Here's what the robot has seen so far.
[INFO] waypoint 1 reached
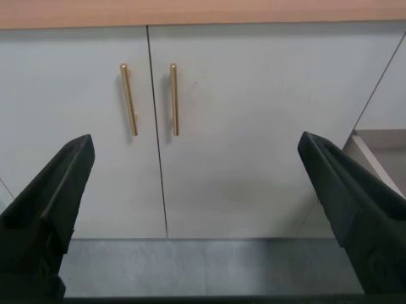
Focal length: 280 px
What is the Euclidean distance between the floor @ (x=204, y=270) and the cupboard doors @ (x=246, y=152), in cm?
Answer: 45.4 centimetres
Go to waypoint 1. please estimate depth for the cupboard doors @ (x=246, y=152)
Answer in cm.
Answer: 58.3 centimetres
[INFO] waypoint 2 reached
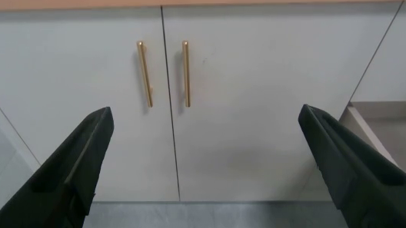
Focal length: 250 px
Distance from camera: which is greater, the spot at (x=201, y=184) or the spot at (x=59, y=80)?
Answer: the spot at (x=201, y=184)
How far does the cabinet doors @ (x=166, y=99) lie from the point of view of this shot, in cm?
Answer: 54.3 centimetres
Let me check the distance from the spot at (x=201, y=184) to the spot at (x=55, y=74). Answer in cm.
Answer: 52.1 centimetres
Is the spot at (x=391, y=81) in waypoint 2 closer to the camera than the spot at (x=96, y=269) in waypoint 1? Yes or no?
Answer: yes
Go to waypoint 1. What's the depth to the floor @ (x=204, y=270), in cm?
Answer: 84.2 centimetres
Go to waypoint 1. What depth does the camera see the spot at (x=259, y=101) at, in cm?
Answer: 48.7 centimetres
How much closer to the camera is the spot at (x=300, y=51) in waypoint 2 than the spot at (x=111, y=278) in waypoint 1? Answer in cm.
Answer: 34.7 centimetres
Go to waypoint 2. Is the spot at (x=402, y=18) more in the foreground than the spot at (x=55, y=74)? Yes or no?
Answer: yes
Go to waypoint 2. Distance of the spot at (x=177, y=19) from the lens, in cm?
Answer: 41.5 centimetres
